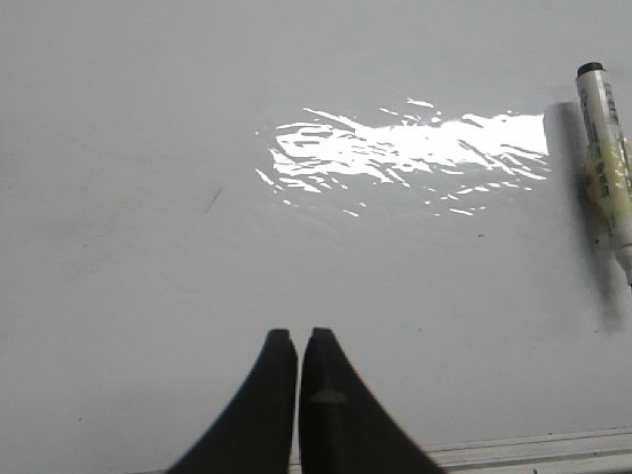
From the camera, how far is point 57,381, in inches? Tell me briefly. Relative to the camera, point 57,381 sits at a depth of 10.0 inches.
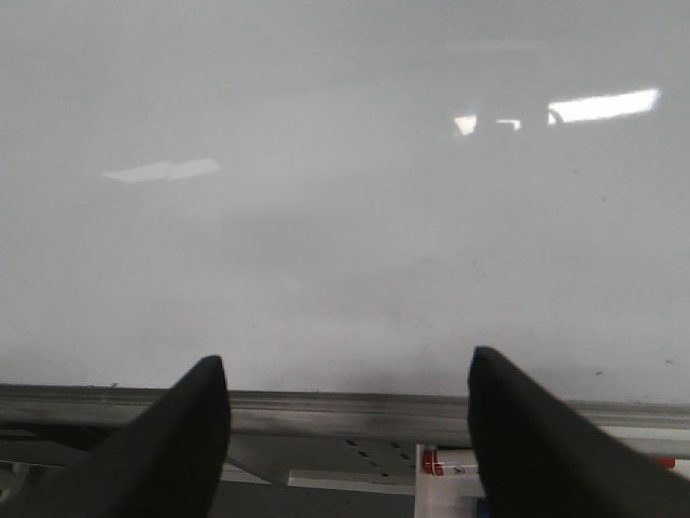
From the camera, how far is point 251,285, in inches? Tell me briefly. Relative to the camera, point 251,285 sits at a depth of 8.5 inches.
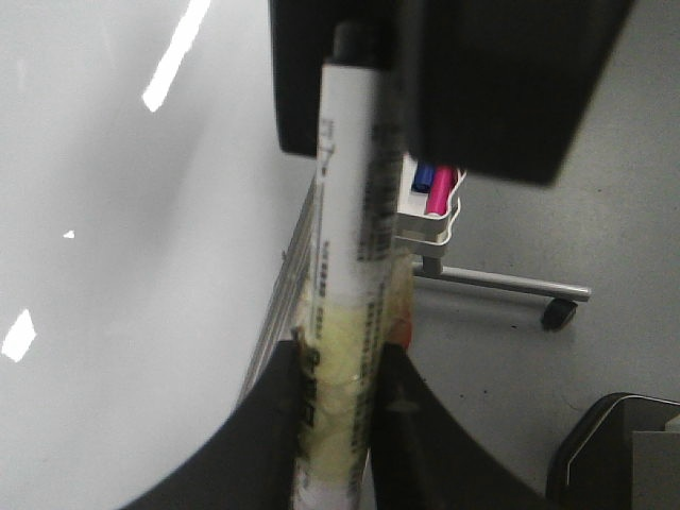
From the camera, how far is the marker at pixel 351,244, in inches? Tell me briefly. Relative to the camera, the marker at pixel 351,244 sits at a depth of 3.4 inches.
